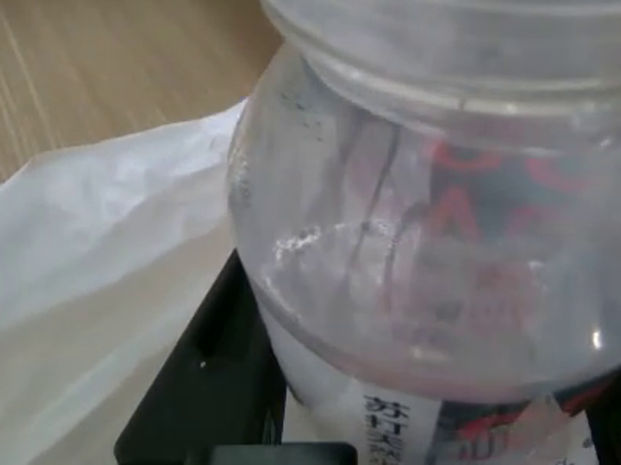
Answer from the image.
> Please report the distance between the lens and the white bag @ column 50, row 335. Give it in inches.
8.1
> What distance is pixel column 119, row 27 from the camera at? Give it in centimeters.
38.2
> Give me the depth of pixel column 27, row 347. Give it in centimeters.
20.2
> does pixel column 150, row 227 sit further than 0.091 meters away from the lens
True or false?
true
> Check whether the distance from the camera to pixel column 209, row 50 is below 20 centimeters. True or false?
false
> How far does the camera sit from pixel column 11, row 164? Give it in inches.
12.1
